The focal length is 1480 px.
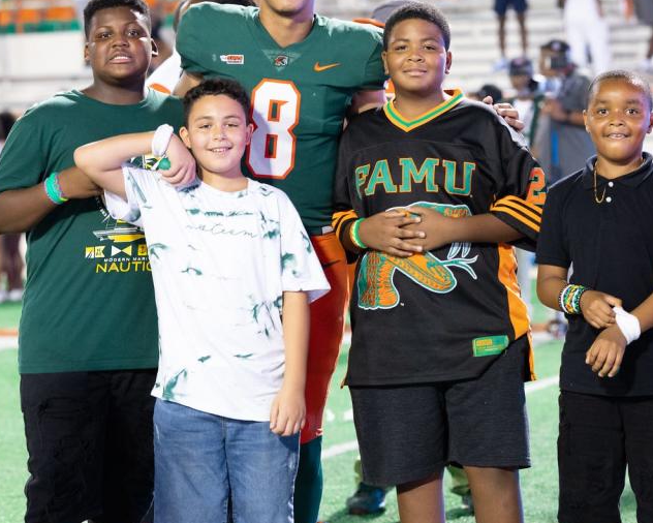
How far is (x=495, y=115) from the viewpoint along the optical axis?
4676 millimetres

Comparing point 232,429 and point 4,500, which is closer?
point 232,429

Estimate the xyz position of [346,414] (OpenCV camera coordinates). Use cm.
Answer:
(12, 92, 891)

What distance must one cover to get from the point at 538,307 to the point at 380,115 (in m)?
9.44

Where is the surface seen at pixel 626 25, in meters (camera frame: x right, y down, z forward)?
(4.33, -3.40, 21.45)

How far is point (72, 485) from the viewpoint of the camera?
457cm

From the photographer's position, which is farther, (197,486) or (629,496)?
(629,496)

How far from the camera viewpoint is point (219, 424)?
14.4ft

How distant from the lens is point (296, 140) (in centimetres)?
478

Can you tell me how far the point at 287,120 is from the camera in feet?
15.6

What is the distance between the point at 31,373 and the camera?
4629 millimetres

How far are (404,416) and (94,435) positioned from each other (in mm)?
966

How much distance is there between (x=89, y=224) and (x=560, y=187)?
1.47 meters

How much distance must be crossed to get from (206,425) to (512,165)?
49.1 inches

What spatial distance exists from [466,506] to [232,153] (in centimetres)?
272

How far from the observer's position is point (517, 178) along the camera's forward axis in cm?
464

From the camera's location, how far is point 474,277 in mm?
4603

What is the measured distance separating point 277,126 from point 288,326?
0.72 m

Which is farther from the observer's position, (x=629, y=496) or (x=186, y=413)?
(x=629, y=496)

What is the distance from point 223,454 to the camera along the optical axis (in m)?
4.42

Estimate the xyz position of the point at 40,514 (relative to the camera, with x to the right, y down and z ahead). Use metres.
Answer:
(-0.88, 0.78, 4.55)
